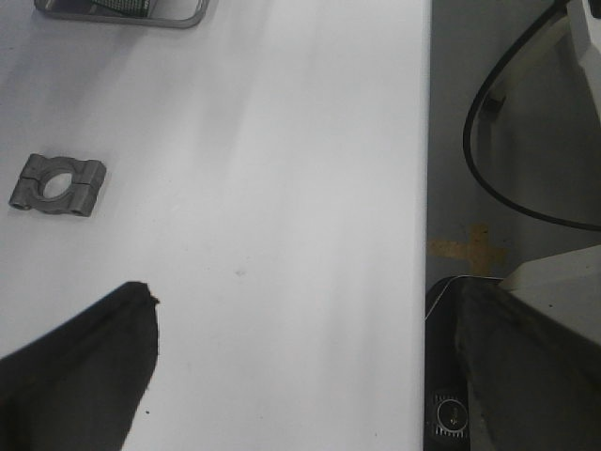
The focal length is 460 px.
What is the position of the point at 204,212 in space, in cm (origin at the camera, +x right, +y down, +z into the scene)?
(-6.4, 0.5, 30.3)

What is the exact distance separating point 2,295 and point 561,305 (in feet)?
2.02

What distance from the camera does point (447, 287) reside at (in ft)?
2.94

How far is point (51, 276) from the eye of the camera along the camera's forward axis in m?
0.29

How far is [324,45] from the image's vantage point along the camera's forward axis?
364 millimetres

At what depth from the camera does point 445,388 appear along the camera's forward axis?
79.8 cm

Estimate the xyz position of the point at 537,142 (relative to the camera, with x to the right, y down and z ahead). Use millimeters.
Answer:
(596, -157, 1170)

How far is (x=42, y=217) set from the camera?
30.6 centimetres

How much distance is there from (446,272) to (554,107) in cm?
55.7

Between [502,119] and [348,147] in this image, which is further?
[502,119]

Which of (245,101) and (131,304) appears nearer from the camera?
(131,304)

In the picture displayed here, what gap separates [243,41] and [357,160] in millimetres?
142

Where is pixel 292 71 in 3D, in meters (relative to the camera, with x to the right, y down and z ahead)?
(-0.007, -0.102, 0.354)

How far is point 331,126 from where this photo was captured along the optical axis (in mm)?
329

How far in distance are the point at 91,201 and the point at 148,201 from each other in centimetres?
3.6

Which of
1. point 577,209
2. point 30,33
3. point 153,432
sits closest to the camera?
point 153,432

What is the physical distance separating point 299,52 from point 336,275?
0.604 feet

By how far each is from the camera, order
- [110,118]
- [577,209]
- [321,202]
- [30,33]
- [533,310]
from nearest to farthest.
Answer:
[533,310] < [321,202] < [110,118] < [30,33] < [577,209]

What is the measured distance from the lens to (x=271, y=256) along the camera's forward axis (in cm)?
28.7

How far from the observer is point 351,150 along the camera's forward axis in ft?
1.05

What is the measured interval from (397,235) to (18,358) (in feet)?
0.80

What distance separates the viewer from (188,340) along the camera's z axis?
26.7cm
